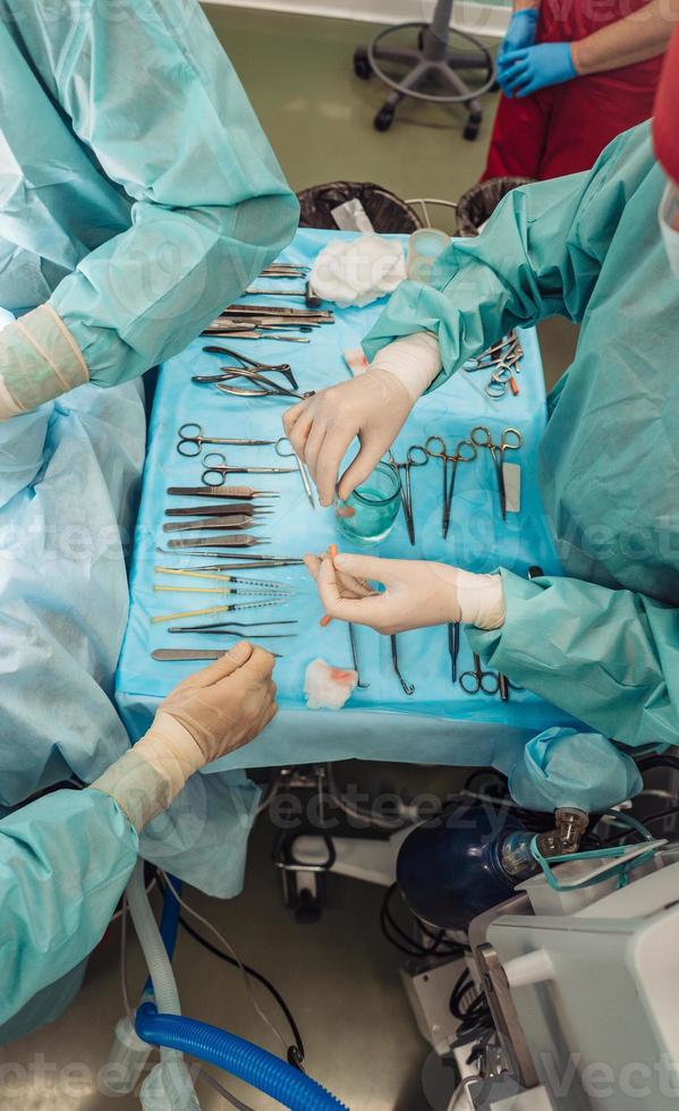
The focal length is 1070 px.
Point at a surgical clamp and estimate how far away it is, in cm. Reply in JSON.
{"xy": [255, 379], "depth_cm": 154.6}
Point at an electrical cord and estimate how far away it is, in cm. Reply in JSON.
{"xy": [234, 958], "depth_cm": 172.1}
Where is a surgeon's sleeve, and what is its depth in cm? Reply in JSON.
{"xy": [519, 263], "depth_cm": 133.7}
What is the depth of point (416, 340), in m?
1.379
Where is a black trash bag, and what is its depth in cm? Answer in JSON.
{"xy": [370, 200], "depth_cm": 211.0}
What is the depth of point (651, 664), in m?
1.220
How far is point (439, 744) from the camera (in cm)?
139.3
